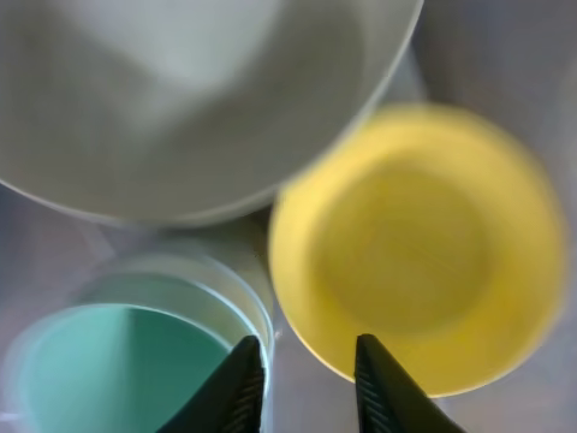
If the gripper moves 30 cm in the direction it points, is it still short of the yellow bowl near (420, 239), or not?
no

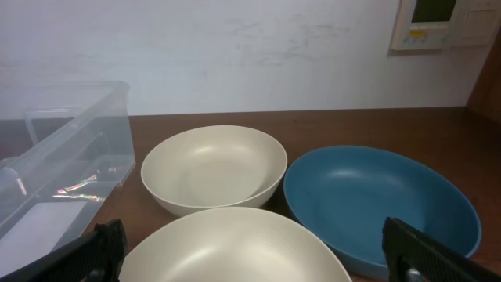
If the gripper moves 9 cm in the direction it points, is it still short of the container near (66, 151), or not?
yes

